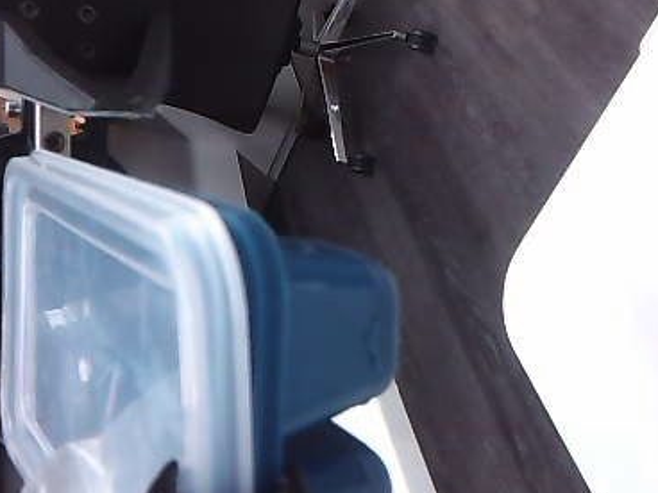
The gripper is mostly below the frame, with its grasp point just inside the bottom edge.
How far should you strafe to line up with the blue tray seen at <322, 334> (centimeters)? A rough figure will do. Estimate: 1cm right.
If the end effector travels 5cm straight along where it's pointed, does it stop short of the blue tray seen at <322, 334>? no
